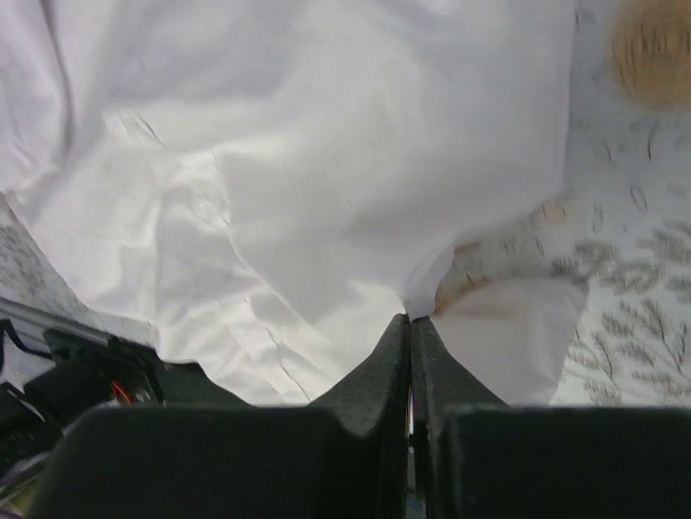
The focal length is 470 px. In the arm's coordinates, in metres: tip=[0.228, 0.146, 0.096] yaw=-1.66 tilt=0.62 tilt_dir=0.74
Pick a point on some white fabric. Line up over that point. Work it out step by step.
White fabric: pixel (246, 154)
Going straight down, the gripper lands at: (502, 226)
Gap right in the image: about -0.140 m
Gap up in the image: about 0.024 m
Image right, in the arm's axes = (cos(yaw), sin(yaw)) = (cos(-1.66), sin(-1.66)) = (-0.089, -0.996)
Image up, in the arm's axes = (-sin(yaw), cos(yaw)) = (0.996, -0.089)
Move = gap right * image right + gap up * image up = -0.140 * (-0.089, -0.996) + 0.024 * (0.996, -0.089) = (0.036, 0.137) m
Goal = tip + move = (0.228, 0.146) + (0.036, 0.137) = (0.264, 0.283) m
Distance to move = sqrt(0.036^2 + 0.137^2) = 0.142 m
Already lined up (within 0.02 m)? 0.142 >= 0.02, so no
